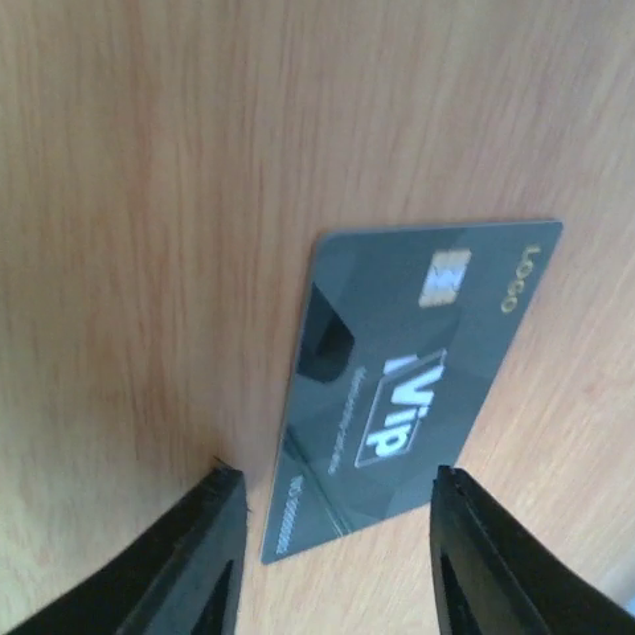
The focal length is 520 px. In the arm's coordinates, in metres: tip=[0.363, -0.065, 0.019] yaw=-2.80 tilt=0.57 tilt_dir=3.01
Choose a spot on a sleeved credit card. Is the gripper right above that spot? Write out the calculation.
Sleeved credit card: pixel (414, 310)
Where the gripper would land: (308, 451)
Offset right in the picture ≈ 0.023 m
Offset up in the picture ≈ 0.027 m
Picture right, in the arm's axes = (cos(yaw), sin(yaw)) = (cos(-2.80), sin(-2.80)) = (-0.942, -0.335)
Picture up, in the arm's axes = (-sin(yaw), cos(yaw)) = (0.335, -0.942)
Move = offset right × picture right + offset up × picture up = 0.023 × (-0.942, -0.335) + 0.027 × (0.335, -0.942) = (-0.013, -0.033) m
Goal = tip + move = (0.363, -0.065) + (-0.013, -0.033) = (0.350, -0.098) m
Distance to move = √((-0.013)² + (-0.033)²) = 0.035 m
Lined up (within 0.02 m)? 0.035 ≥ 0.02, so no
